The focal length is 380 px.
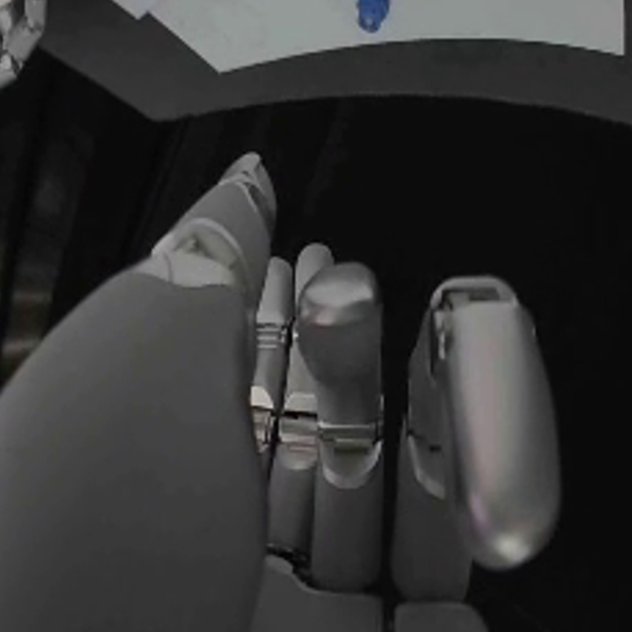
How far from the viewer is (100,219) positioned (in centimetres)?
96.4

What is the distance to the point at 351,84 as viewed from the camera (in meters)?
0.349

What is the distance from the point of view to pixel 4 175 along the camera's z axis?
0.716 meters

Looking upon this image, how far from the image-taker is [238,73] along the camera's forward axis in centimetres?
40.2

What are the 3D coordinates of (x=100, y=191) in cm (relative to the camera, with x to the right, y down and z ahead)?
(-60.7, -30.5, 94.2)

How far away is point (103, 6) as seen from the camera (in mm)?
337

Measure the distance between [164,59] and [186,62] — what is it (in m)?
0.039

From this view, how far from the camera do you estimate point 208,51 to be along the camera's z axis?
0.362 metres

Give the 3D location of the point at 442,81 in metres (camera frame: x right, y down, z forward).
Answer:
(0.114, -0.151, 0.293)

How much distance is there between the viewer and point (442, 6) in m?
0.217

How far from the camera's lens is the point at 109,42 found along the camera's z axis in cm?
41.6

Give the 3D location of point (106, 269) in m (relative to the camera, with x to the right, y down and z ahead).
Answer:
(-0.628, -0.124, 1.010)

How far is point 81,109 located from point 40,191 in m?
0.224

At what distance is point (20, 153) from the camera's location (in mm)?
737

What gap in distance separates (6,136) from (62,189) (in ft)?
0.656
